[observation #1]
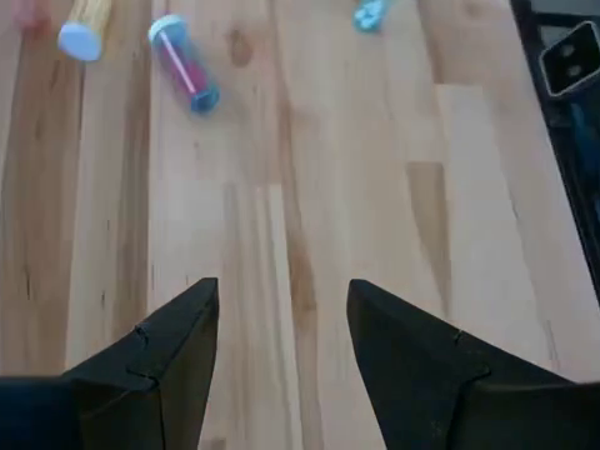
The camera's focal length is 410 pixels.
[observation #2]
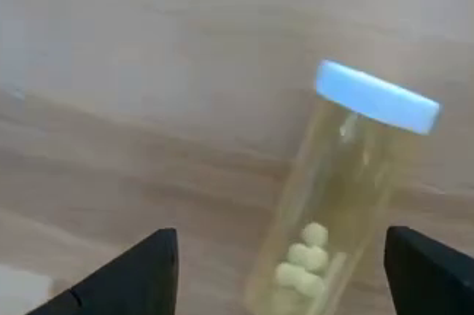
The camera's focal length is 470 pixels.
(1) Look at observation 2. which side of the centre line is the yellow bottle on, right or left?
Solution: right
